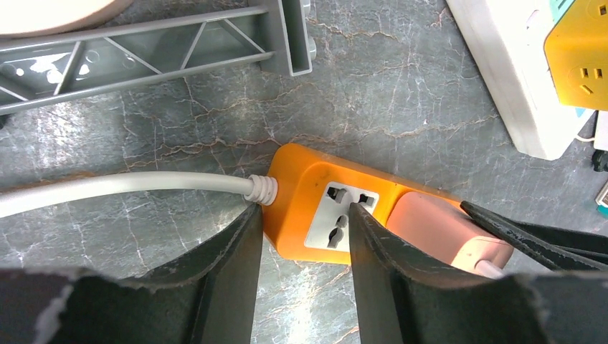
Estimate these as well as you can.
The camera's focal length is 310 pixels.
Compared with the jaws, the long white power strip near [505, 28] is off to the right.
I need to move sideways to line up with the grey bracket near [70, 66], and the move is seven centimetres left.
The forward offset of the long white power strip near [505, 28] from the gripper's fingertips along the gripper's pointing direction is eight centimetres.
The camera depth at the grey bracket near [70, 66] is nine centimetres.
